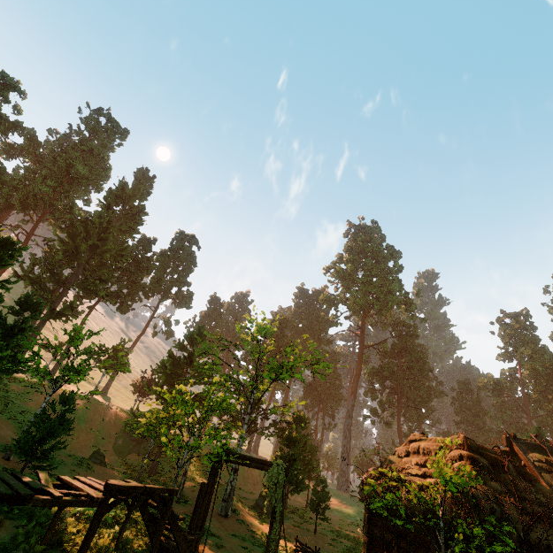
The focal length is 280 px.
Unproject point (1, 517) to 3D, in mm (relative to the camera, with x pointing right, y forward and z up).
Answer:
(-7957, 8116, -6963)

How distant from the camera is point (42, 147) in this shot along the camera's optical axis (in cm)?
3946

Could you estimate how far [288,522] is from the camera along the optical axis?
22.4m

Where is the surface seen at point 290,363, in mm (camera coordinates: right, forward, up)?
(884, 17990, -5535)

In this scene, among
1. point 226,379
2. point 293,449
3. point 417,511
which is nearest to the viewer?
point 417,511

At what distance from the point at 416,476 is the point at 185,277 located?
144ft

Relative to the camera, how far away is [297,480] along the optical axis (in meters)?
22.0

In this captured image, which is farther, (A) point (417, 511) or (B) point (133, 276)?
(B) point (133, 276)

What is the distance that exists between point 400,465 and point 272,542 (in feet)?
22.6

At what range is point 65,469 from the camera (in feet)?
58.1

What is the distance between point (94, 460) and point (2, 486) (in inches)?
792

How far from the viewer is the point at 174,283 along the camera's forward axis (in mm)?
46841

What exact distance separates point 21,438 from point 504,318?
71.8 meters

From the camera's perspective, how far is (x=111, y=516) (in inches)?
423

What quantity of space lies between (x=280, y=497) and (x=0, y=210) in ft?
138

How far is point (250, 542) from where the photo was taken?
14439 millimetres

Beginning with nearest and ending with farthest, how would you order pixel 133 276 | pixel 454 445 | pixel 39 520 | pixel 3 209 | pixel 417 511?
pixel 39 520
pixel 417 511
pixel 454 445
pixel 3 209
pixel 133 276

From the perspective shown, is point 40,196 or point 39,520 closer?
point 39,520

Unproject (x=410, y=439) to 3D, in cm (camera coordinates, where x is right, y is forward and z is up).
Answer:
(710, 1509, -868)

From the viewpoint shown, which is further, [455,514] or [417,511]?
[417,511]

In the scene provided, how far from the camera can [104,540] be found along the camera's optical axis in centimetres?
805

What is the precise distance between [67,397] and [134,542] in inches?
241

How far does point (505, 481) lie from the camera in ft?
37.9
